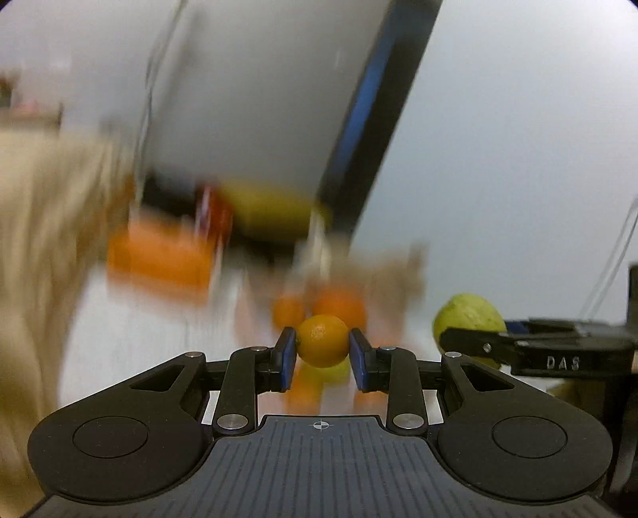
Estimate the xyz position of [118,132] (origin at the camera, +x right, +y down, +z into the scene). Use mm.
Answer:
(-1128, -728, 1274)

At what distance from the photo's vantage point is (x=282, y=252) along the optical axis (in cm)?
190.0

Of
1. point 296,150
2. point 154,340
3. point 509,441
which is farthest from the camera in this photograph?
point 296,150

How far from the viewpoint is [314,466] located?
0.158 feet

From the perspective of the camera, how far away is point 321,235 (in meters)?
0.496

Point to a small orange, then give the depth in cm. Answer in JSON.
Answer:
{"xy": [323, 340], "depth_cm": 13.7}

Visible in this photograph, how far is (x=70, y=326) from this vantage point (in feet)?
0.831

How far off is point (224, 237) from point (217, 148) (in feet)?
1.895

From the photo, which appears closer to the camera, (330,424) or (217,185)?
(330,424)

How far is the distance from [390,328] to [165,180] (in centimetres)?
155.2

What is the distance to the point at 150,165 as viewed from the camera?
1.495 meters

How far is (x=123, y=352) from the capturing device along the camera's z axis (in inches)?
10.45

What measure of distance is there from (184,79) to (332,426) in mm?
1837

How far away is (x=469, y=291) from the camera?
705 mm

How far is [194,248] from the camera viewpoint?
371 millimetres

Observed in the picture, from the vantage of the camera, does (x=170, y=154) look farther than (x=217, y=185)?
No

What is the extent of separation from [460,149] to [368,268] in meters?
0.526

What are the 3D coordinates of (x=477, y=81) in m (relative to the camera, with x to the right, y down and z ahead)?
(0.471, -0.545, 0.680)
